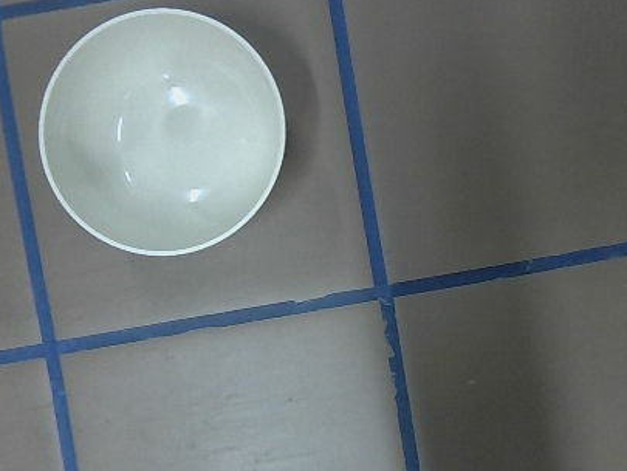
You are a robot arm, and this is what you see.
How far from the camera would you say point <581, 327> is? Measure in millimeters. Tell me briefly.
Answer: Its depth is about 497mm.
Let me know whether point <533, 53> is farther from the camera than 1000mm.
Answer: no
Camera-to-point <483, 276> range? Measure in millimeters. Tell me briefly.
Answer: 502mm from the camera.
